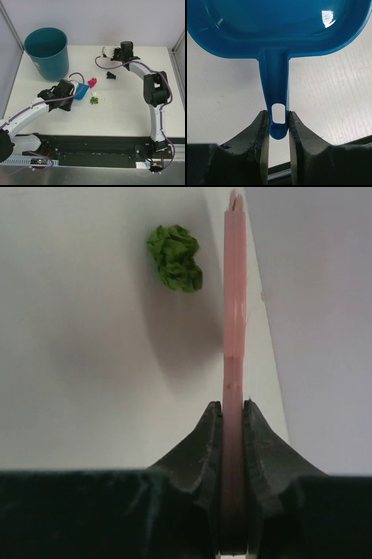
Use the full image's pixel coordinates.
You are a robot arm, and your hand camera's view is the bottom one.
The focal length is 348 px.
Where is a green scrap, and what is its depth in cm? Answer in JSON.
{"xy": [176, 258], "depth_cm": 21.7}
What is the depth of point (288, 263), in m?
0.303
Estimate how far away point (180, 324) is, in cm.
24.6
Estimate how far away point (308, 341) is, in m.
0.329
